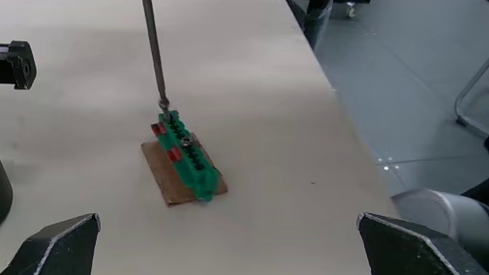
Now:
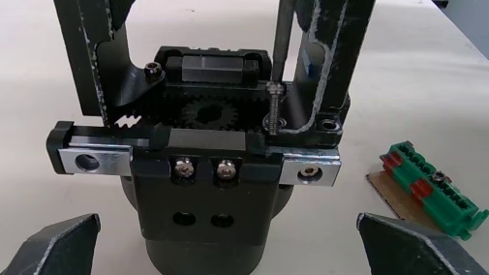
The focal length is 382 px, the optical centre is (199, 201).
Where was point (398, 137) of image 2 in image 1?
[189, 110]
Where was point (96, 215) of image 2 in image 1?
on the gripper
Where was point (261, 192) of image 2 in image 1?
out of view
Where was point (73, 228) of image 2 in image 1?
on the gripper
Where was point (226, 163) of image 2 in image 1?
out of view
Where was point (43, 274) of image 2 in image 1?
on the gripper
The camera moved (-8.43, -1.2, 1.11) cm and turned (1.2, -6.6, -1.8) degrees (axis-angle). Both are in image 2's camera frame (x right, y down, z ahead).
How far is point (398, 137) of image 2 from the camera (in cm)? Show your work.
Match in image 1: (189, 110)
Lens distortion: small
Corrected for the turn = (189, 110) rotated by (-1.2, 6.6, 1.8) degrees = (236, 118)
Parallax in x = 236 − 398 = -162 px
Pixels from centre = 236 − 199 = 37 px
Depth = (focal length × move right − pixels from centre × move ahead) ÷ parallax = (382 × (-8.43) − 37 × 1.11) ÷ (-162) = (-3220.26 − 41.07) ÷ (-162) = -3261.33 ÷ (-162) = 20.1 cm
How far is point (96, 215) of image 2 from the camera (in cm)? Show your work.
Match in image 1: it moves with the camera, so can't triangulate
Depth by eye ≈ 9.9 cm
